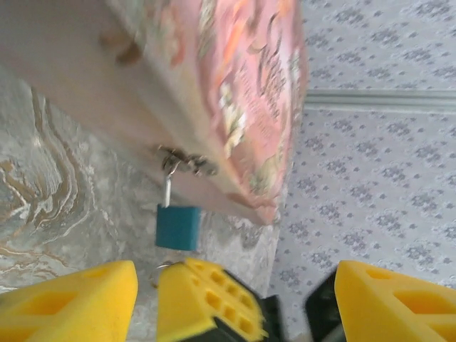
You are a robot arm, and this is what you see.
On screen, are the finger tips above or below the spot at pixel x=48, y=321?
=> above
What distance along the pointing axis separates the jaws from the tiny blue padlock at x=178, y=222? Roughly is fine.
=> 6 cm
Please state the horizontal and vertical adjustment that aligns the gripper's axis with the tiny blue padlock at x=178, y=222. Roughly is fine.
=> 3 cm left / 2 cm down
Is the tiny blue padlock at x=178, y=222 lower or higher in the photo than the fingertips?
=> higher
